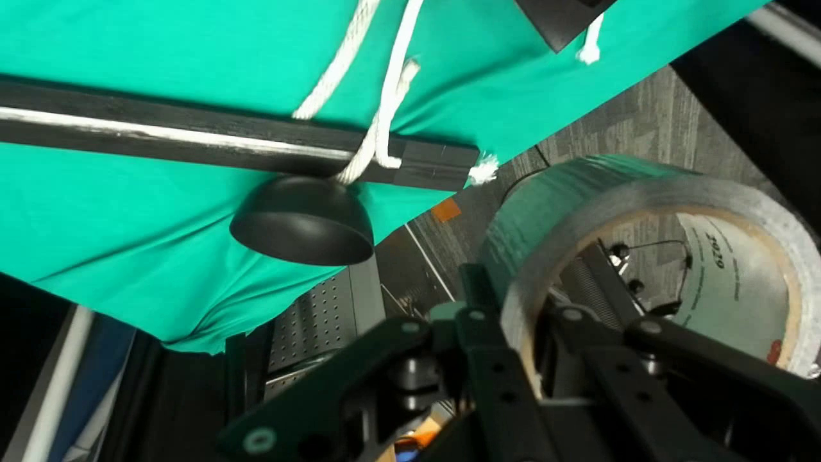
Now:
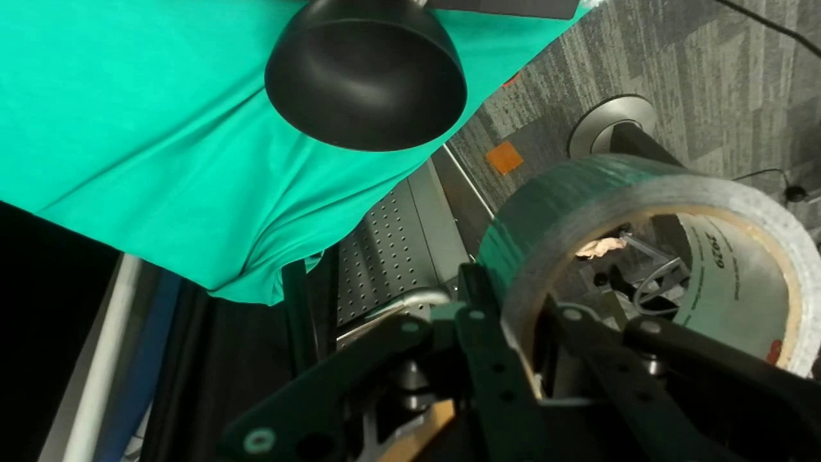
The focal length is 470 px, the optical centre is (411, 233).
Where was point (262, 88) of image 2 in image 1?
[226, 219]
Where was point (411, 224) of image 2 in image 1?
[343, 284]
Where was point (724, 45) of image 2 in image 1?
[638, 138]
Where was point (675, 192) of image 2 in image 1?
moved
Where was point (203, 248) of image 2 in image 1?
[163, 314]
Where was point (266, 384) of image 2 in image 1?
[201, 426]
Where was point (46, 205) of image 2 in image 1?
[40, 277]
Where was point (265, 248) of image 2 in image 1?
[214, 320]
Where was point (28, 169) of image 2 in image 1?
[32, 253]
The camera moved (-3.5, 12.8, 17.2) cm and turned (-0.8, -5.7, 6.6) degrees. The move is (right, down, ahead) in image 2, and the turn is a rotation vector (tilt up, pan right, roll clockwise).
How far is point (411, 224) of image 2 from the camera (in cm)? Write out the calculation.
Same point in image 1: (343, 284)
Lens distortion: small
Corrected for the turn = (343, 284) rotated by (0.8, 5.7, -6.6) degrees = (396, 282)
Shift in y = 282 - 224 = 58 px
Pixels from centre = 282 - 233 = 49 px
Depth = (focal length · move down - pixels from centre · move ahead) / shift = (470 · 12.8 - 49 · 17.2) / 58 = (6016 - 842.8) / 58 = 5173.2 / 58 = 89.2 cm
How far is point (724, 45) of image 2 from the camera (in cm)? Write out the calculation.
Same point in image 1: (638, 138)
Lens distortion: small
Corrected for the turn = (638, 138) rotated by (0.8, 5.7, -6.6) degrees = (686, 96)
Shift in y = 96 - 45 = 51 px
Pixels from centre = 96 - 233 = -137 px
Depth = (focal length · move down - pixels from centre · move ahead) / shift = (470 · 12.8 - (-137) · 17.2) / 51 = (6016 - (-2356.4)) / 51 = 8372.4 / 51 = 164.2 cm
